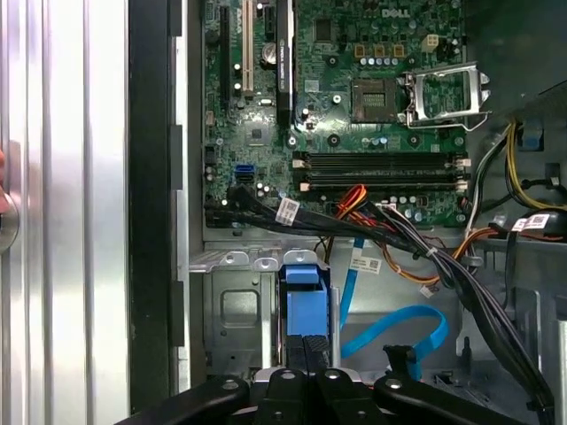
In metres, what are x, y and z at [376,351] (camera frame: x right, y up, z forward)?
(0.092, -0.130, 0.339)

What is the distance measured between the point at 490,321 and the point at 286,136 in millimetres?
216

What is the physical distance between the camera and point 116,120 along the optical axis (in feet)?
1.122

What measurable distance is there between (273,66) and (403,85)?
12.2cm

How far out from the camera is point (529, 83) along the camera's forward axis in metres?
0.256

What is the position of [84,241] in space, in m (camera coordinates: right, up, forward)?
(-0.191, -0.024, 0.340)

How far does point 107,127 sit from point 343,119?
22.8 centimetres

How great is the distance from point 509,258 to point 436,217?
81mm

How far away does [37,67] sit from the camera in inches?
13.30

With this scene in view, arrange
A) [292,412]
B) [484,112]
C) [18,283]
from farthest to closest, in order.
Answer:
[18,283] > [484,112] > [292,412]

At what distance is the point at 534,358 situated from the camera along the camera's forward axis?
239 mm

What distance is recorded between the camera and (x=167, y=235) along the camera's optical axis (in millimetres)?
166

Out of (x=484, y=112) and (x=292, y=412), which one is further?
(x=484, y=112)

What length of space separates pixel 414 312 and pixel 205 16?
31.0 cm

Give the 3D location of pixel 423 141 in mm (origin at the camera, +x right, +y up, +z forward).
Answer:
(132, 70, 327)

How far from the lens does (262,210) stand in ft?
0.853

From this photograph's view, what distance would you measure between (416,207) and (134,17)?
266mm

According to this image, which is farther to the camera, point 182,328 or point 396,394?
point 182,328

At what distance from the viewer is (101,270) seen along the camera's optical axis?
1.114 ft

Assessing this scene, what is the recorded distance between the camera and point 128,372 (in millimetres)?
164

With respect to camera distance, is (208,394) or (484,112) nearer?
(208,394)

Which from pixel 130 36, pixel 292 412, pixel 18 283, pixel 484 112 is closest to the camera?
pixel 292 412

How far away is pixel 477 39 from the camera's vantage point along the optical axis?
0.320 m
